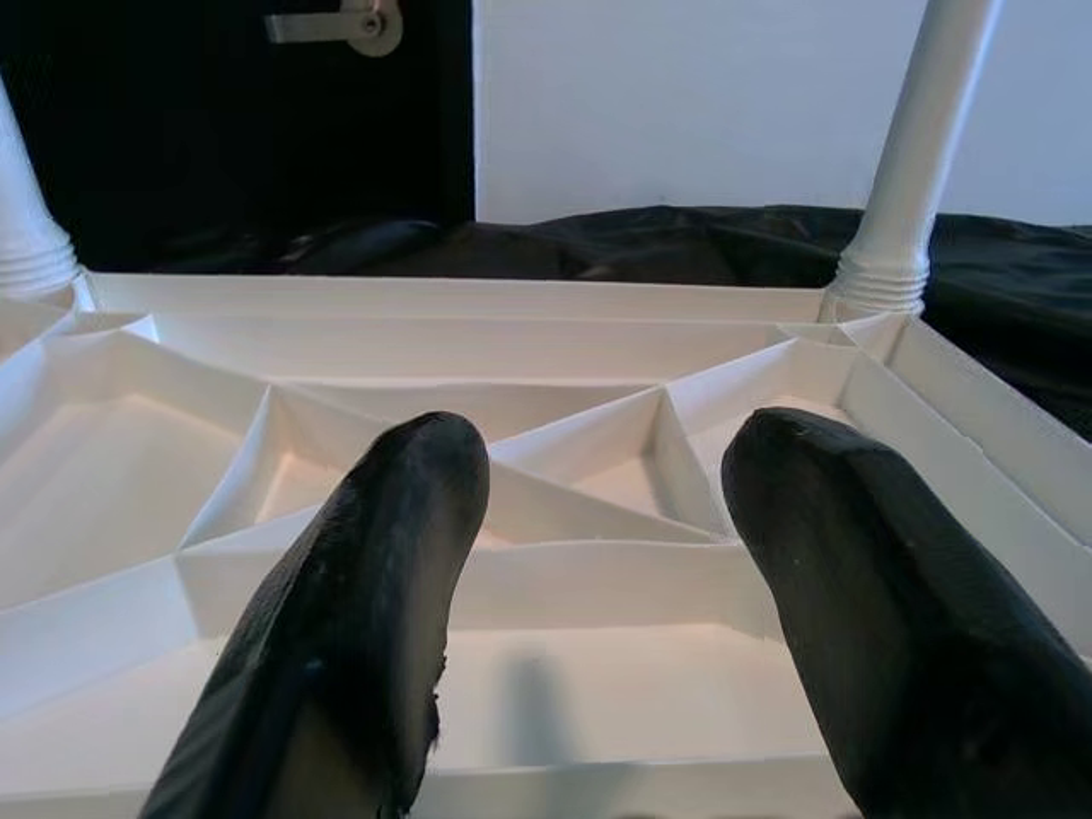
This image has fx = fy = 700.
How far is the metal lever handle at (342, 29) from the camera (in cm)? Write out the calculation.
Physical span: about 11.5 cm
Endpoints: (267, 29), (403, 29)
Apparent span = 403 - 267 = 136 px
Distance from the camera = focal length * physical span / apparent span = 700 * 11.5 / 136 = 59.2 cm
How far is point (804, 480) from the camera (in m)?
0.080
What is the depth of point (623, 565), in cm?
19.6
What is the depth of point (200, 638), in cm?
19.3
